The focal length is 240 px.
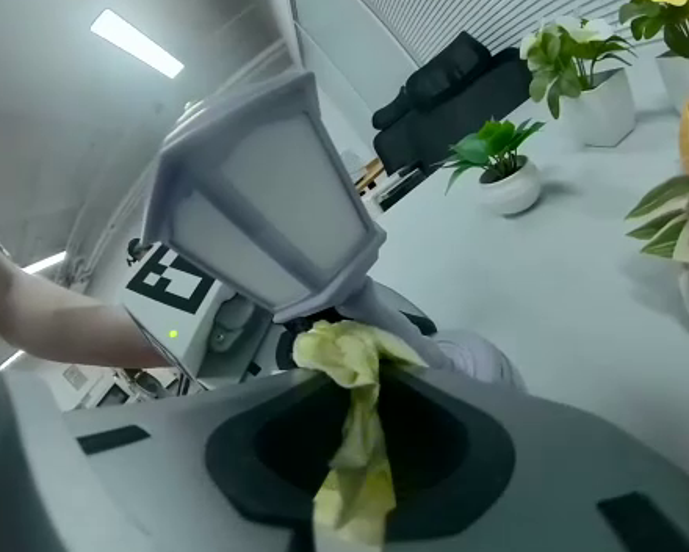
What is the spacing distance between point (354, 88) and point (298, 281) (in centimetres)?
249.6

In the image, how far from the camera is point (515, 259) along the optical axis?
0.163 m

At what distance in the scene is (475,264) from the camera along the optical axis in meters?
0.197

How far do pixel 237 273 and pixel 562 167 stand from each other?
31.7 centimetres

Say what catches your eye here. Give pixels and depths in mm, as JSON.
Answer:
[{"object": "crumpled yellow cloth", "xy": [357, 449], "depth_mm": 97}]

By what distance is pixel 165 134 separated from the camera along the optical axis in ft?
8.424

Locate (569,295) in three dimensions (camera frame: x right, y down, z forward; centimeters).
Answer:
(13.7, 1.6, 11.0)

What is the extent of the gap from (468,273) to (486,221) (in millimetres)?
79

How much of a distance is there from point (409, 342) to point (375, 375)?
0.83 inches

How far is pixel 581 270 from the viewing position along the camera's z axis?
11.1 centimetres

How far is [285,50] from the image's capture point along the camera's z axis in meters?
2.346

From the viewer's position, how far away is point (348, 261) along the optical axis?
0.074 meters

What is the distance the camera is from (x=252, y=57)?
231.7 cm

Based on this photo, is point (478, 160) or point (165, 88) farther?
point (165, 88)

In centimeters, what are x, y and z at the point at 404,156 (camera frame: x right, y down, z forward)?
(35.5, -71.0, 126.1)

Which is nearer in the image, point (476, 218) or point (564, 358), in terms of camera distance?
point (564, 358)

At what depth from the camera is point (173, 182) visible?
4.7 cm

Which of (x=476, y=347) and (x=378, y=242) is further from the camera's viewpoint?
(x=476, y=347)
